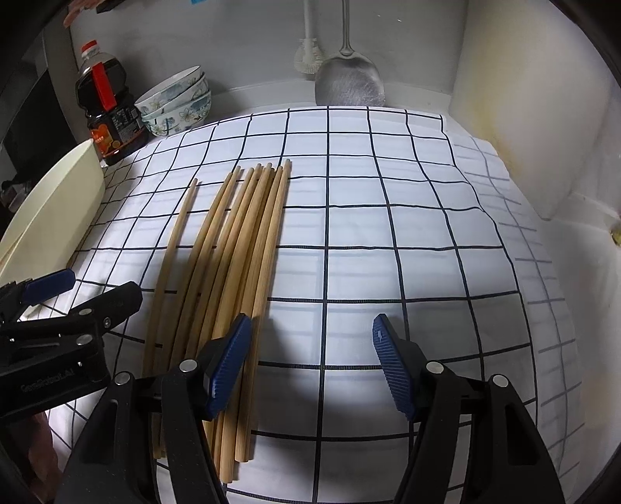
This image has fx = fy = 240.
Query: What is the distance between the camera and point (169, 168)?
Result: Its depth is about 23.8 centimeters.
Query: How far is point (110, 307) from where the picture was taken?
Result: I'd say 8.7 centimeters.
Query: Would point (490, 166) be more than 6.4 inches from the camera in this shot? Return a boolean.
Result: True
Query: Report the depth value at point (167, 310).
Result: 13.8 centimeters or so.
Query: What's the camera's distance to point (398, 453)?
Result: Approximately 8.6 centimeters.
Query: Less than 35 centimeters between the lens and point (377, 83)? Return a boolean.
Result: True
